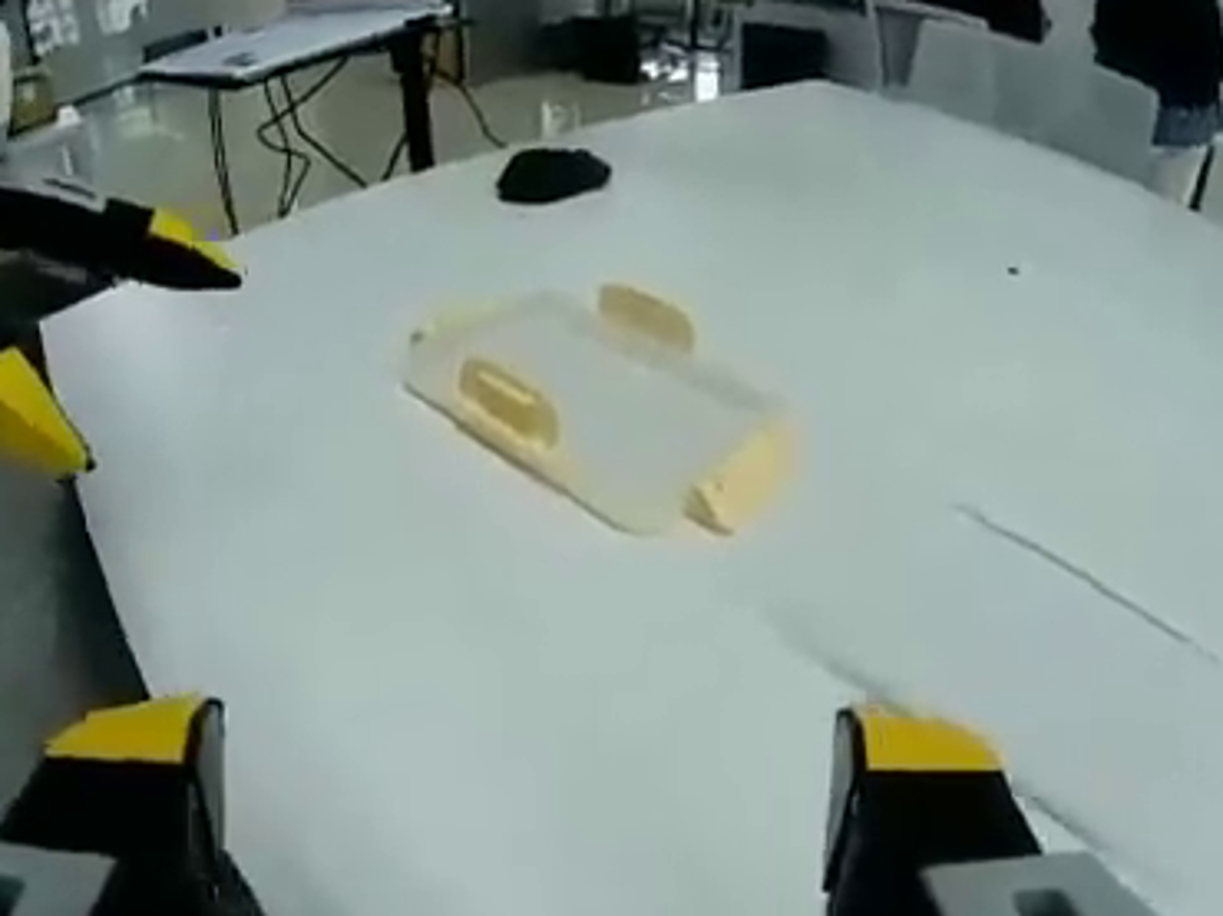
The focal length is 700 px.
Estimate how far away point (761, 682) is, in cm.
20.3
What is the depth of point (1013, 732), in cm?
16.5
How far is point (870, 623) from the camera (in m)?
0.215
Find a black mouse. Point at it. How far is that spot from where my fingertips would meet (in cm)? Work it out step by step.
Where the fingertips would meet: pixel (571, 656), depth ≈ 12.8 cm
Black mouse: pixel (543, 173), depth ≈ 56.8 cm
Ahead = object depth − fingertip depth = 56.8 − 12.8 = 44.0 cm
Right of the fingertips ≈ 1.4 cm
Down from the fingertips ≈ -22.2 cm
Straight-line distance = √(ahead² + right² + down²) = √(44.0² + 1.4² + (-22.2)²) = 49.3 cm
